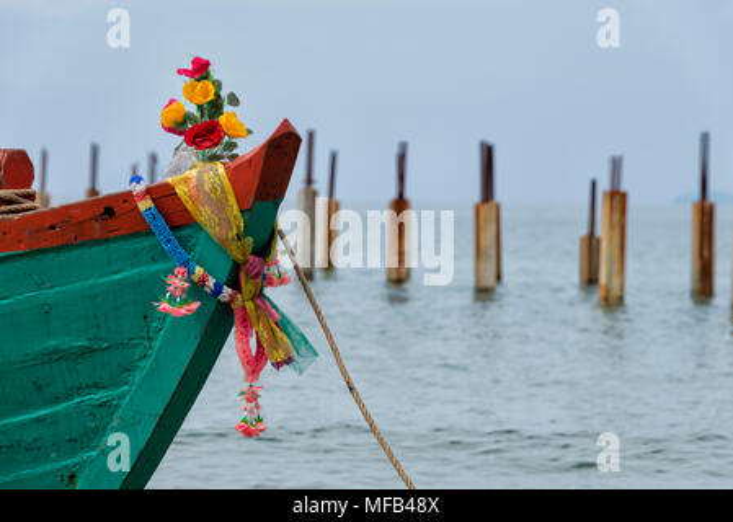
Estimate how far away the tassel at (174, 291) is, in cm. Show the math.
Edges: (178, 266), (178, 316)
Real size ≈ 21.9 cm
Size in pixels = 316 − 266 = 50 px
Focal length ≈ 2420 px
Depth = focal length × real size / size in pixels = 2420 × 21.9 / 50 = 1060.0 cm
